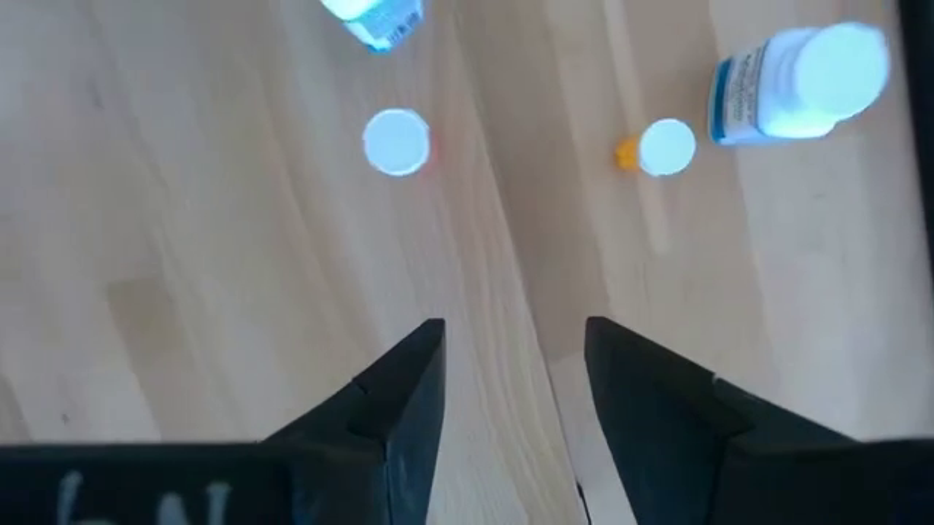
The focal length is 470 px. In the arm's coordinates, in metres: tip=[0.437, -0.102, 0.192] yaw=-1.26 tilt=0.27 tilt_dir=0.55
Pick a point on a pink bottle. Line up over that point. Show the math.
Pink bottle: pixel (394, 143)
Spot straight below the gripper: (501, 266)
Error right in the picture ~ -0.046 m
Error up in the picture ~ 0.058 m
Picture right, in the arm's axes = (cos(yaw), sin(yaw)) = (cos(-1.26), sin(-1.26)) = (0.306, -0.952)
Picture up, in the arm's axes = (-sin(yaw), cos(yaw)) = (0.952, 0.306)
Move = error right * picture right + error up * picture up = -0.046 * (0.306, -0.952) + 0.058 * (0.952, 0.306) = (0.041, 0.062) m
Goal = tip + move = (0.437, -0.102) + (0.041, 0.062) = (0.478, -0.040) m
Distance to move = sqrt(0.041**2 + 0.062**2) = 0.074 m
Lined up already (within 0.02 m)? 0.074 >= 0.02, so no
